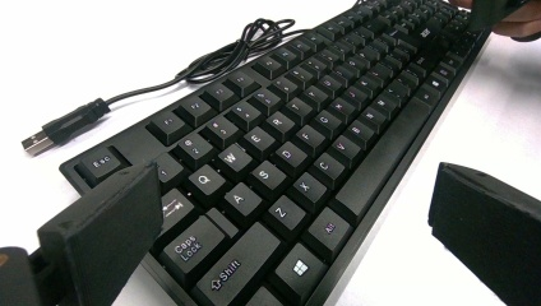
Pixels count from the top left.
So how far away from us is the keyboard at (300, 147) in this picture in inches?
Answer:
6.3
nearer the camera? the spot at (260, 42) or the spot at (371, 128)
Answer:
spot at (371, 128)
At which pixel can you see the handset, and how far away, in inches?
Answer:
not in frame
